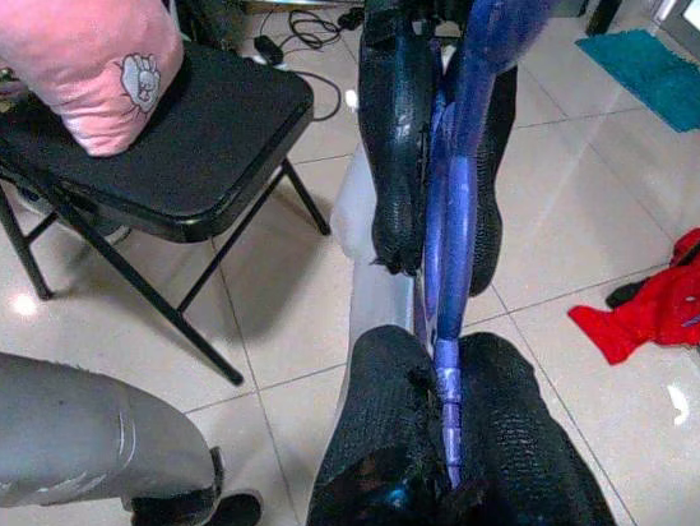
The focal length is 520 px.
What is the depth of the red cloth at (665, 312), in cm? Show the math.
Physical span ≈ 14.6 cm
Endpoints: (649, 279), (680, 344)
Span in the image = √((680 − 649)² + (344 − 279)²) = 72 px
Depth = focal length × physical span / span in the image = 520 × 14.6 / 72 = 105.4 cm
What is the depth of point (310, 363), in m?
0.961
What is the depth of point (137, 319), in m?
0.989
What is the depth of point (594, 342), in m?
1.039
